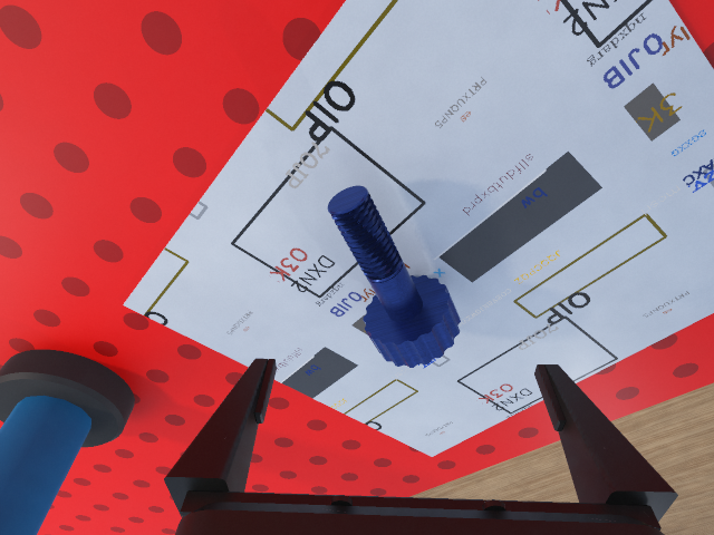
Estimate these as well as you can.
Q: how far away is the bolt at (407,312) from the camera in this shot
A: About 0.226 m.
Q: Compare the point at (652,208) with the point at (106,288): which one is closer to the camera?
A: The closer one is the point at (652,208).
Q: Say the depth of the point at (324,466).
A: The camera is 0.398 m from the point at (324,466).
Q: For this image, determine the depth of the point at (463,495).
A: Depth: 1.951 m.
